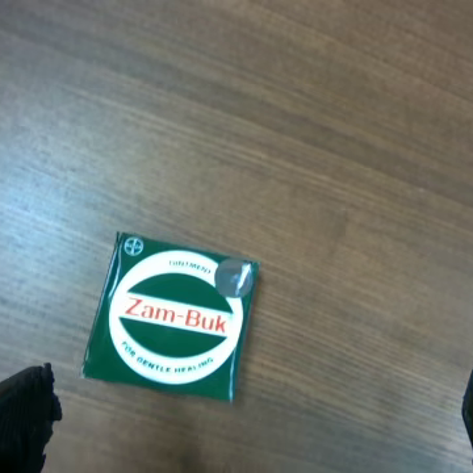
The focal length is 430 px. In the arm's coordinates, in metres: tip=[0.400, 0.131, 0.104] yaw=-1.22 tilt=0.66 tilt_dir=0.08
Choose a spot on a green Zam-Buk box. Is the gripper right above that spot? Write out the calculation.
Green Zam-Buk box: pixel (172, 317)
Going straight down, the gripper lands at: (215, 352)
Gap right in the picture ≈ -0.018 m
Gap up in the picture ≈ 0.014 m
Picture right, in the arm's axes = (cos(yaw), sin(yaw)) = (cos(-1.22), sin(-1.22)) = (0.344, -0.939)
Picture up, in the arm's axes = (-sin(yaw), cos(yaw)) = (0.939, 0.344)
Move = gap right × picture right + gap up × picture up = -0.018 × (0.344, -0.939) + 0.014 × (0.939, 0.344) = (0.007, 0.022) m
Target = tip + move = (0.400, 0.131) + (0.007, 0.022) = (0.407, 0.153) m
Distance to move = √(0.007² + 0.022²) = 0.023 m
Lined up (within 0.02 m)? 0.023 ≥ 0.02, so no
